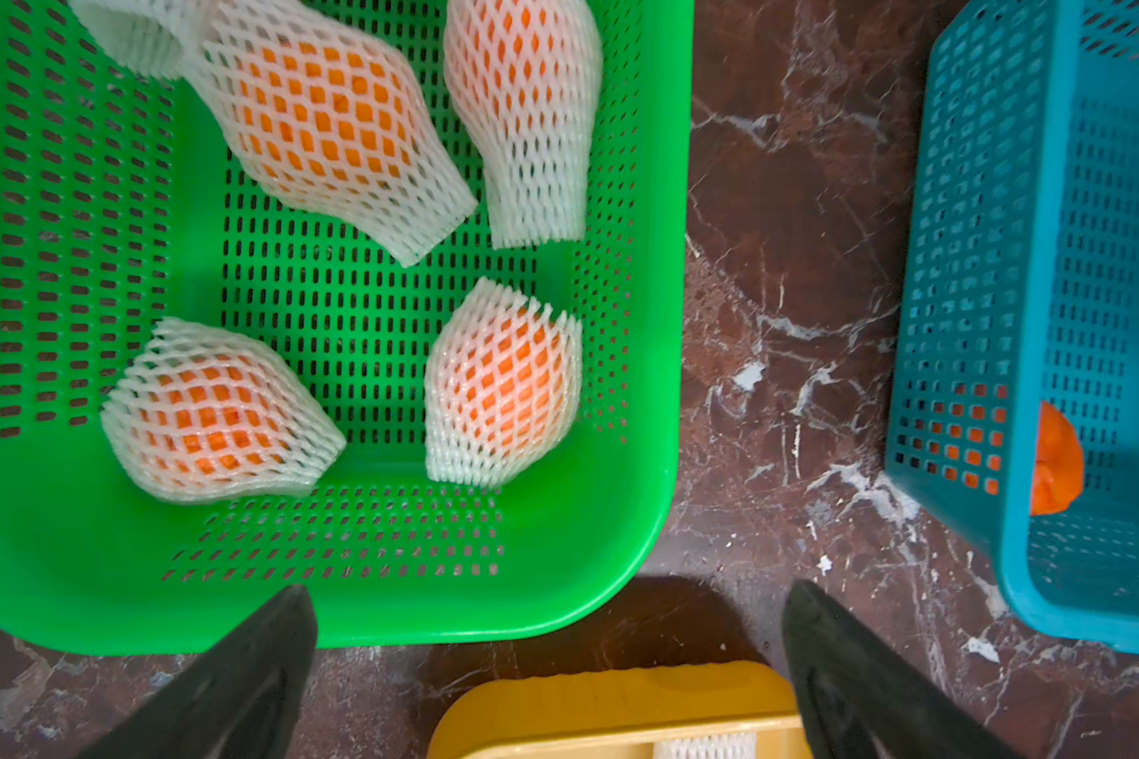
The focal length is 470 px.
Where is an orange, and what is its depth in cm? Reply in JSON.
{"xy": [1058, 473], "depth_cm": 23.9}
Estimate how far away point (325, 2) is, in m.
0.254
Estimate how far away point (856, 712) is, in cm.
7.3
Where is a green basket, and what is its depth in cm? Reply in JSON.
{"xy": [84, 219], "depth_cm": 19.6}
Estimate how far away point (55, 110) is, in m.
0.180
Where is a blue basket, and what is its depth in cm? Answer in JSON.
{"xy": [1077, 336], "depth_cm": 32.4}
